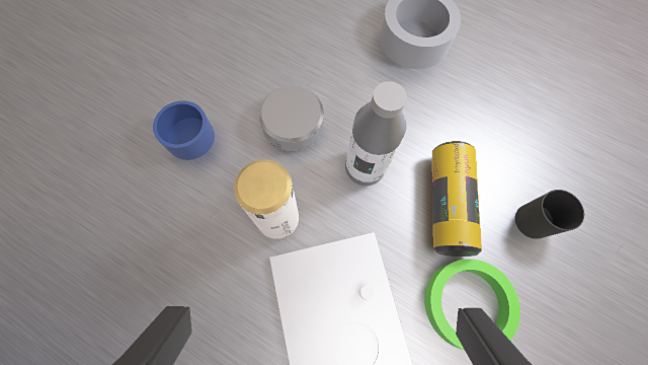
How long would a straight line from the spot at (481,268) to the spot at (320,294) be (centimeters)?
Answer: 18.9 cm
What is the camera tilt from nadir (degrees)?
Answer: 19 degrees
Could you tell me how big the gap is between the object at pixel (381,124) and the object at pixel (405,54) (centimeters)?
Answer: 14.5 cm
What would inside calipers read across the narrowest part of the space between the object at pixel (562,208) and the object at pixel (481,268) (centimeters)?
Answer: 6.7 cm
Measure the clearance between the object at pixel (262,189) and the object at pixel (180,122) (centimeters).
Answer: 10.8 cm
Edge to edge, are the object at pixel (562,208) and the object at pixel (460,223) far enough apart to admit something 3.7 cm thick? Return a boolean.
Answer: True
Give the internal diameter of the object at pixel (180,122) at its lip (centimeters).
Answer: 5.7 cm
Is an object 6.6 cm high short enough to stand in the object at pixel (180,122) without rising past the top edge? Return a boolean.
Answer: False
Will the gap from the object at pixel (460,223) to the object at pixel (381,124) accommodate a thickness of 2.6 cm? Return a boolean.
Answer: True
